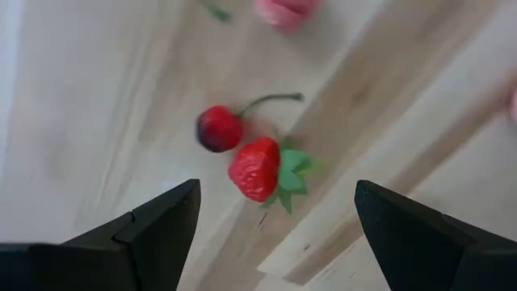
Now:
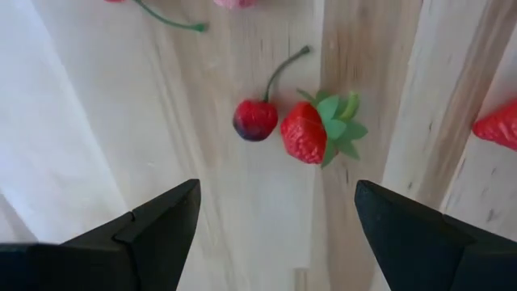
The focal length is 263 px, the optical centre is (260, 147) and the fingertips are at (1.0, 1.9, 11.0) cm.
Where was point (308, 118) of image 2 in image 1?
[270, 158]
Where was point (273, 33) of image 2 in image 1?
[281, 65]
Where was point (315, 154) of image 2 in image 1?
[258, 192]
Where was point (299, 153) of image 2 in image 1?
[244, 183]
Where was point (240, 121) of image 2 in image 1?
[205, 124]
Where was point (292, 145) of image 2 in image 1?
[243, 173]
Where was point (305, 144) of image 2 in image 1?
[255, 179]
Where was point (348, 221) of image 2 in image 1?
[240, 256]
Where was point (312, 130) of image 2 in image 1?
[266, 170]
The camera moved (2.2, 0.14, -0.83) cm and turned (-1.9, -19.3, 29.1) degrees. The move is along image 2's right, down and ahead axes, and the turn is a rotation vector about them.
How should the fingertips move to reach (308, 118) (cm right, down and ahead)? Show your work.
Match in image 1: (270, 158)
Lens distortion: small
Corrected for the turn = (270, 158) rotated by (1.9, 19.3, -29.1) degrees = (362, 120)
Shift in x = 362 - 308 = 54 px
Pixels from centre = 362 - 260 = 102 px
Depth = (focal length * move right - pixels from centre * move ahead) / shift = (263 * 2.2 - 102 * (-0.83)) / 54 = (578.6 - (-84.66)) / 54 = 663.26 / 54 = 12.3 cm
Right of the camera = (x - centre x) * depth / focal length = (308 - 260) * 12.3 / 263 = 2.2 cm
Down from the camera = (y - centre y) * depth / focal length = (118 - 147) * 12.3 / 263 = -1.4 cm
From the fingertips = (right, down, depth) - fingertips = (2.2, -1.4, 12.3) - (1.0, 1.9, 11.0) = (1.2, -3.3, 1.3) cm
If I closed now, would that point be between the fingertips? no
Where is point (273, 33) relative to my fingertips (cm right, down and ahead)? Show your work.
Match in image 1: (281, 65)
Lens distortion: small
Corrected for the turn = (281, 65) rotated by (1.9, 19.3, -29.1) degrees = (323, 28)
Shift in x = 323 - 273 = 50 px
Pixels from centre = 323 - 260 = 63 px
Depth = (focal length * move right - pixels from centre * move ahead) / shift = (263 * 2.2 - 63 * (-0.83)) / 50 = (578.6 - (-52.29)) / 50 = 630.89 / 50 = 12.6 cm
Right of the camera = (x - centre x) * depth / focal length = (273 - 260) * 12.6 / 263 = 0.6 cm
Down from the camera = (y - centre y) * depth / focal length = (33 - 147) * 12.6 / 263 = -5.5 cm
From the fingertips = (right, down, depth) - fingertips = (0.6, -5.5, 12.6) - (1.0, 1.9, 11.0) = (-0.4, -7.4, 1.6) cm
If I closed now, would that point be between the fingertips? no
